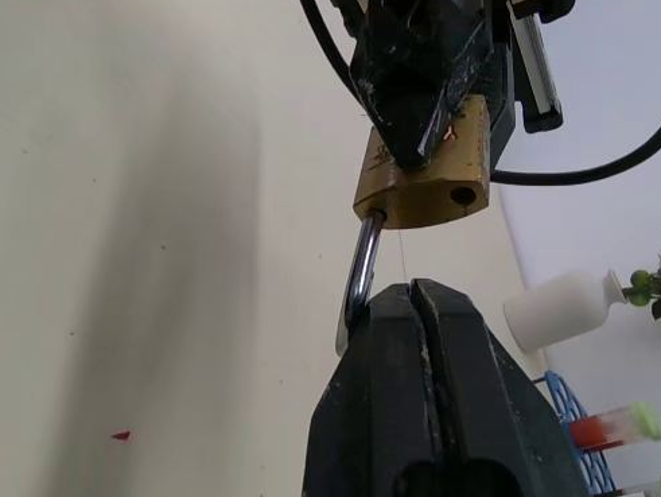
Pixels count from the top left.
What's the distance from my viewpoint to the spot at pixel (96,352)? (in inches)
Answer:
7.6
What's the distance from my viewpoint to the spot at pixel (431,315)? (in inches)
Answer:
3.0
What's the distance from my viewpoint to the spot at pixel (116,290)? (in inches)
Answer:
8.3
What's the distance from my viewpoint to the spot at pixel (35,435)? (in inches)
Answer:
6.5
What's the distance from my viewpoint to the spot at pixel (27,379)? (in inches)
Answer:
6.7
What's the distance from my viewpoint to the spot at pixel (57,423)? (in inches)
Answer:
6.7
